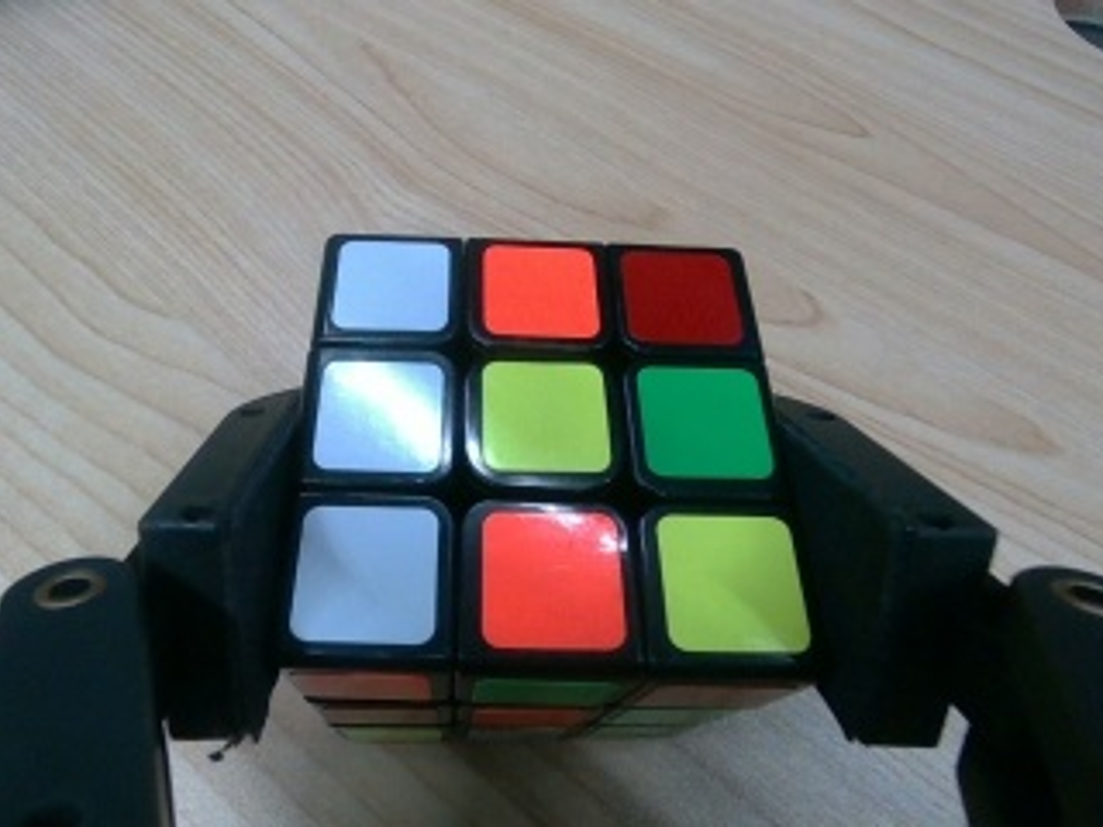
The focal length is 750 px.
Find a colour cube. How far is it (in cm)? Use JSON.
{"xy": [539, 453], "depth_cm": 7.3}
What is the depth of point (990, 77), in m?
0.207
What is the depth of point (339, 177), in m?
0.182
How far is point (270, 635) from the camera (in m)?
0.073
